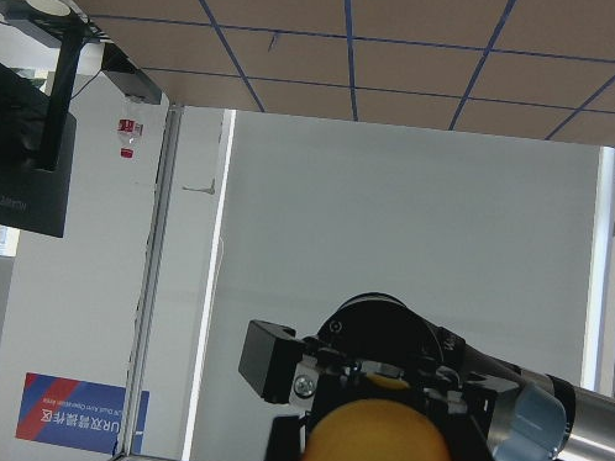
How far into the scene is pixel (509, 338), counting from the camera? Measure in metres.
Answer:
~2.414 metres
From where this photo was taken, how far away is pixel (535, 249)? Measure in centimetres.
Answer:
~243.5 centimetres
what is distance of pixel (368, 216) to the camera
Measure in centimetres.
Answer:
~253.6 centimetres
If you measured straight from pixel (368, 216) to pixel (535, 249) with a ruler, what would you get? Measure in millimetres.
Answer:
~730 millimetres
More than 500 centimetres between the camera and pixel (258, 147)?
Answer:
no
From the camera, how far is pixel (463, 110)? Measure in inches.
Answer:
~50.6 inches
